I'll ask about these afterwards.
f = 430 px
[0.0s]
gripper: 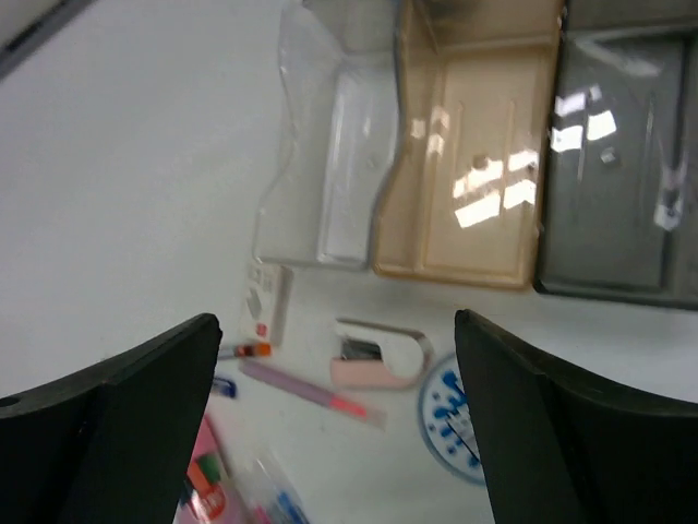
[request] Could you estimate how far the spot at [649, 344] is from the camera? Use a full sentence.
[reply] From the look of it, the spot at [649, 344] is 9.1 inches from the camera.
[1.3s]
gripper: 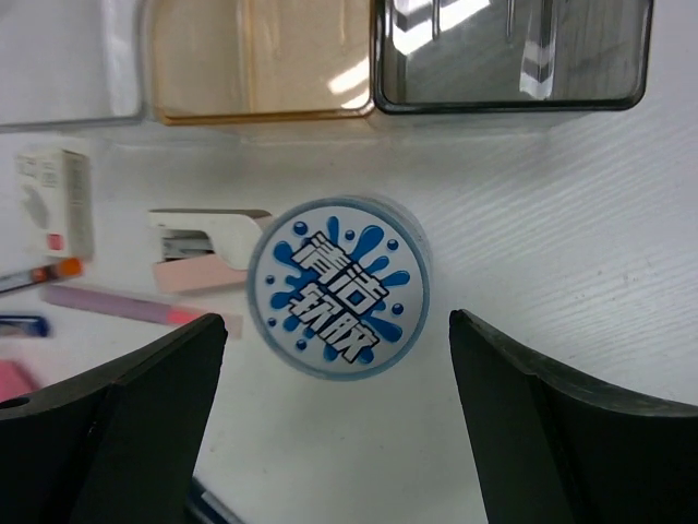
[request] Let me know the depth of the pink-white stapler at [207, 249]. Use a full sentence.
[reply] Looking through the camera, the pink-white stapler at [207, 249] is about 8.0 inches away.
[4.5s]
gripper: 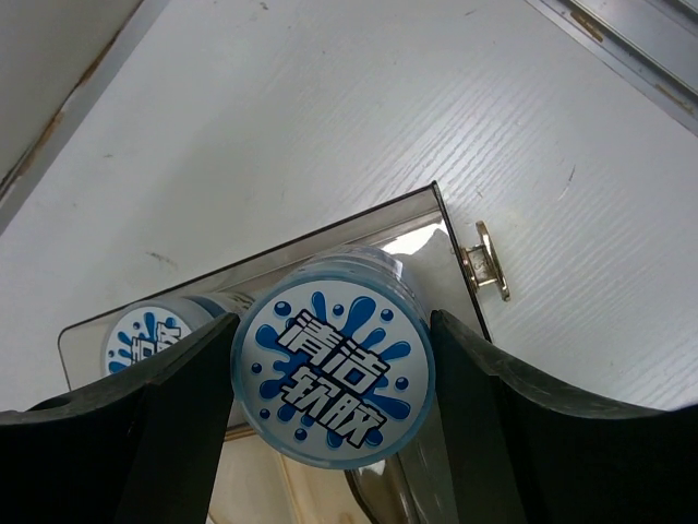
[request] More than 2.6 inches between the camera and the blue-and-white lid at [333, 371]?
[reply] yes
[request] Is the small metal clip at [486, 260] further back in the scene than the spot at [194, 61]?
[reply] no
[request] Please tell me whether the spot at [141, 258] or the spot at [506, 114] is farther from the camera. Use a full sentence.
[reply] Depth comparison of the spot at [141, 258] and the spot at [506, 114]: the farther is the spot at [141, 258].
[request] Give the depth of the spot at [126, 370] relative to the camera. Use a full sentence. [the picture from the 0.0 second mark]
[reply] The estimated depth of the spot at [126, 370] from the camera is 3.7 inches.
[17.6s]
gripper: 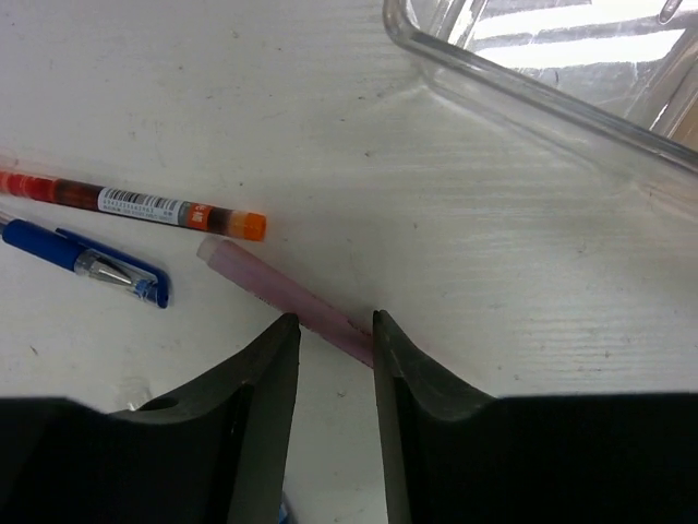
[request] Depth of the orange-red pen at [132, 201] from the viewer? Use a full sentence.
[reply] The z-distance from the camera to the orange-red pen at [132, 201] is 5.9 inches.
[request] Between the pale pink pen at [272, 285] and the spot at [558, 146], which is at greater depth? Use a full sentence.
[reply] Of the pale pink pen at [272, 285] and the spot at [558, 146], the one with the larger depth is the pale pink pen at [272, 285].
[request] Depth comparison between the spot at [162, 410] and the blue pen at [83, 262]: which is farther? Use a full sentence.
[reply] Of the spot at [162, 410] and the blue pen at [83, 262], the more distant from the viewpoint is the blue pen at [83, 262].
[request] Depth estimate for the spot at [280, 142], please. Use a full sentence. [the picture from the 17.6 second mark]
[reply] The range from the camera to the spot at [280, 142] is 5.7 inches.
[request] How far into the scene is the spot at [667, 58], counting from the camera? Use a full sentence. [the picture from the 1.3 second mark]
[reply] The estimated depth of the spot at [667, 58] from the camera is 7.0 inches.
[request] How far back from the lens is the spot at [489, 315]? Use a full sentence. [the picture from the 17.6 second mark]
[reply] The camera depth at the spot at [489, 315] is 5.9 inches.
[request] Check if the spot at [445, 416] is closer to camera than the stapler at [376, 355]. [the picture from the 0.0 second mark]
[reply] yes
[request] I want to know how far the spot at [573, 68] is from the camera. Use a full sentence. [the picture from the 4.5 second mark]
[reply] The camera sees the spot at [573, 68] at a depth of 8.7 inches.
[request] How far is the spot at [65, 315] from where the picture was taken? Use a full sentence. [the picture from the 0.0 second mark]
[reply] The camera sees the spot at [65, 315] at a depth of 16.5 inches.
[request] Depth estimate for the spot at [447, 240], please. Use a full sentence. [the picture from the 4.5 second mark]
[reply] The distance from the camera to the spot at [447, 240] comes out to 9.3 inches.
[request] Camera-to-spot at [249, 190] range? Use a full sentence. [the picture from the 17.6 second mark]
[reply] From the look of it, the spot at [249, 190] is 5.9 inches from the camera.
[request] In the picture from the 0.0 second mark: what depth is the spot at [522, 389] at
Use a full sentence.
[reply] The spot at [522, 389] appears at a camera distance of 3.6 inches.
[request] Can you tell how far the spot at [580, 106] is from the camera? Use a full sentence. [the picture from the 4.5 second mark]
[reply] The estimated depth of the spot at [580, 106] from the camera is 8.7 inches.
